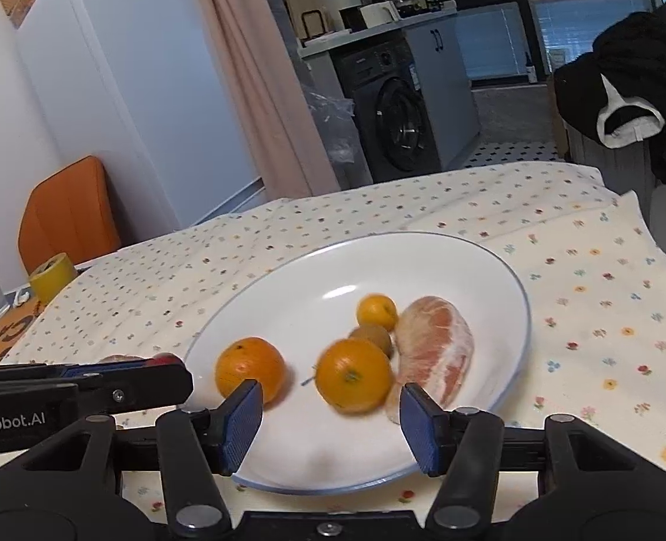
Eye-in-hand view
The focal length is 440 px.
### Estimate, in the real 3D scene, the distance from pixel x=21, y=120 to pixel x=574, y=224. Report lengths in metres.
1.567 metres

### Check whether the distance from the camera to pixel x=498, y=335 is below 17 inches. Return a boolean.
True

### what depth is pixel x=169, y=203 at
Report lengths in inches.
42.4 inches from the camera.

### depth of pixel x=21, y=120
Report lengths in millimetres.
It's about 1143 millimetres away.

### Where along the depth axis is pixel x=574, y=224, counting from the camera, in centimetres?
Depth: 29.5 centimetres.

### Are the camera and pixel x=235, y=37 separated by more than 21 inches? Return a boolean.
True

